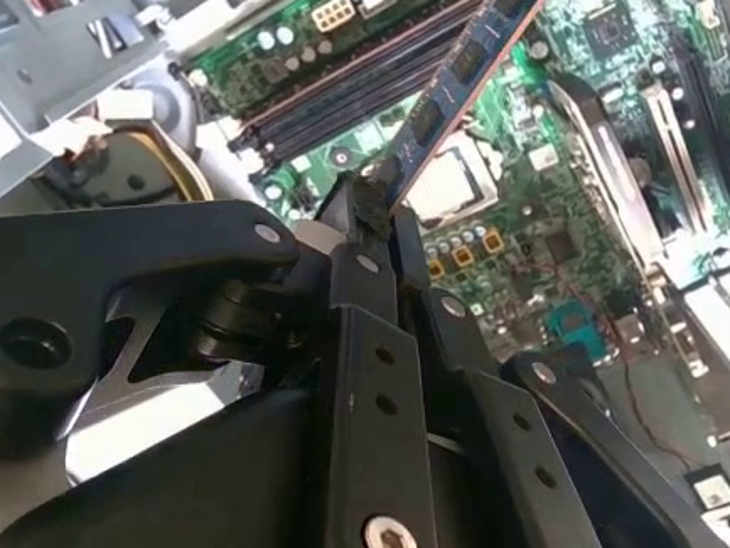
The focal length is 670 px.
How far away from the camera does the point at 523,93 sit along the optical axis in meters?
0.338

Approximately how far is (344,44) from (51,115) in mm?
153

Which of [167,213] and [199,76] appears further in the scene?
[199,76]

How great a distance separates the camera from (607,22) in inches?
12.53

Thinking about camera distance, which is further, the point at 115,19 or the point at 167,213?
the point at 115,19

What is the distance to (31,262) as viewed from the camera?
0.251 feet

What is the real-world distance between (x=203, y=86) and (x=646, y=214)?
224mm

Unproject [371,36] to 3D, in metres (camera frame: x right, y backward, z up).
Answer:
(0.003, -0.321, 0.116)

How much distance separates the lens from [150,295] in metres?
0.090

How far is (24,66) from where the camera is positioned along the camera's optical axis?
224mm

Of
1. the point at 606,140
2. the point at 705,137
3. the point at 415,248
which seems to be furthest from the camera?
the point at 705,137

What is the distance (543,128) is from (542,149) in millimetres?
11

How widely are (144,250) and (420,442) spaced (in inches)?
1.73

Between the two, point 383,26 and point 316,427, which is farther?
point 383,26

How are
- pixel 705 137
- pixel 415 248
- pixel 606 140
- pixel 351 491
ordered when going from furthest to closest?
pixel 705 137 → pixel 606 140 → pixel 415 248 → pixel 351 491

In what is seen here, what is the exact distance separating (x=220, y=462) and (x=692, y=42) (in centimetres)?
33.3

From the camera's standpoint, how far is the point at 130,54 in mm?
297

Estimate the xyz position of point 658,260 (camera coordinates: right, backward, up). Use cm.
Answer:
(13.4, -30.7, 0.6)

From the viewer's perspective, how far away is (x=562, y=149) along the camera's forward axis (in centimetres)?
35.1

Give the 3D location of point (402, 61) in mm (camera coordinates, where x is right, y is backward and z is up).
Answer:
(18, -324, 104)

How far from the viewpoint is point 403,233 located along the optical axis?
5.76 inches

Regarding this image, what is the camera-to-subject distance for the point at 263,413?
0.264 feet

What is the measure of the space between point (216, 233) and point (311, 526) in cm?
5.1
